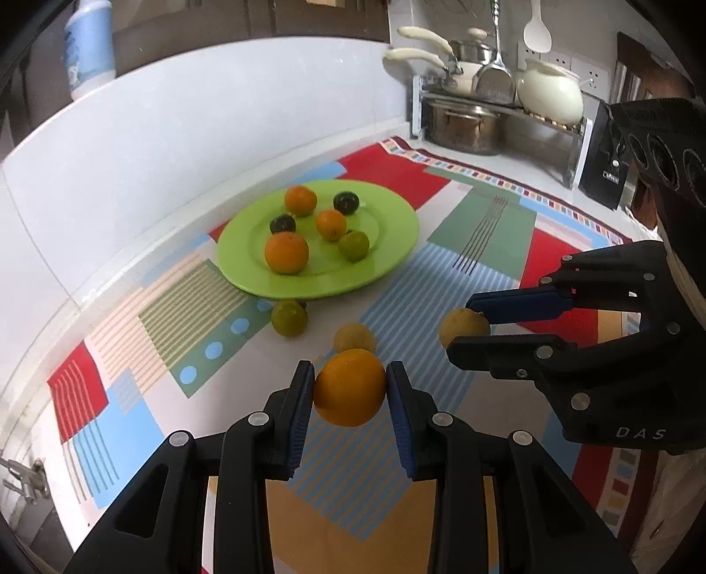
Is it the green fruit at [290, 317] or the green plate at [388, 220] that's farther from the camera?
The green plate.
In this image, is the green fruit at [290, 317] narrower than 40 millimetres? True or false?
True.
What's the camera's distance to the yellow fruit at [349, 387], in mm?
Approximately 106 millimetres.
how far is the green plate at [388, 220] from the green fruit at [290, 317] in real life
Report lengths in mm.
Approximately 163 millimetres.
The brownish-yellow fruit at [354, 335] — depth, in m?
Approximately 0.178 metres.
